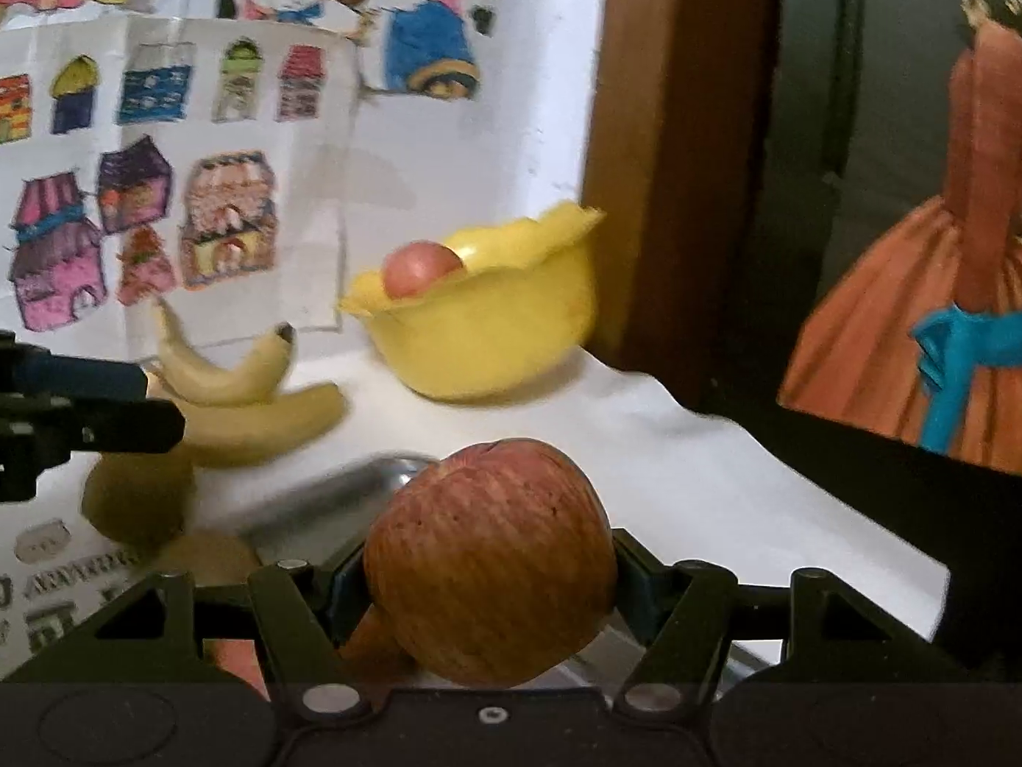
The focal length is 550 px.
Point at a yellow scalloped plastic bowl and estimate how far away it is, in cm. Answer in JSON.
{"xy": [493, 327], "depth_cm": 35.2}
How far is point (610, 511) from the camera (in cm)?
33.5
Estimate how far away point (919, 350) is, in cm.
58.6
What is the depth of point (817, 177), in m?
0.548
